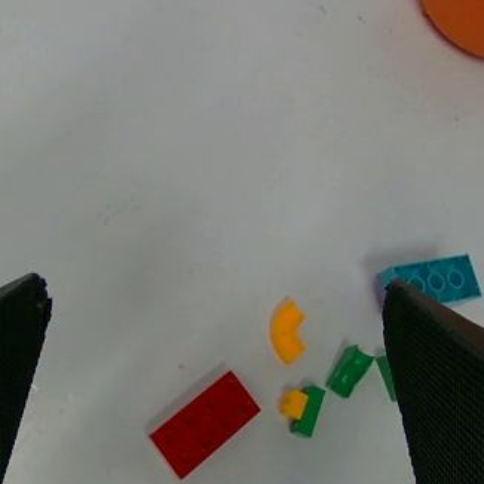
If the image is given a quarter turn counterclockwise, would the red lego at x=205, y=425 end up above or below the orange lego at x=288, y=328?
Below
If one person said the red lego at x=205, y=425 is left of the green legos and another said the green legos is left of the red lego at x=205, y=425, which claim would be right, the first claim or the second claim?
The first claim
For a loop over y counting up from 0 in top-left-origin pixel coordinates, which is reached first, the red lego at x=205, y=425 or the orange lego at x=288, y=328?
The orange lego
